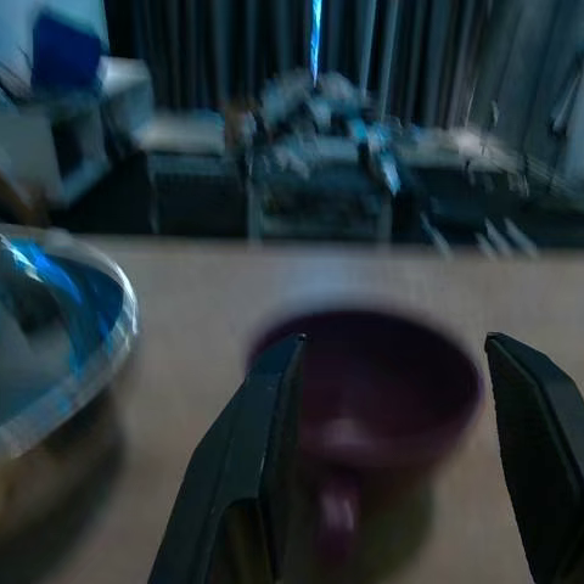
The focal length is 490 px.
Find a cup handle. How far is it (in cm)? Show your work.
Pixel: (337, 495)
Edge pixels: (319, 519), (358, 520)
Apparent span = sqrt((358 - 319)^2 + (520 - 519)^2) = 39 px
Actual span ≈ 1.3 cm
Depth = focal length * actual span / apparent span = 490 * 1.3 / 39 = 16.3 cm
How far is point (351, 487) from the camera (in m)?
0.17
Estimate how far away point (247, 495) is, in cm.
6.3
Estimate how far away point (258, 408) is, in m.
0.08
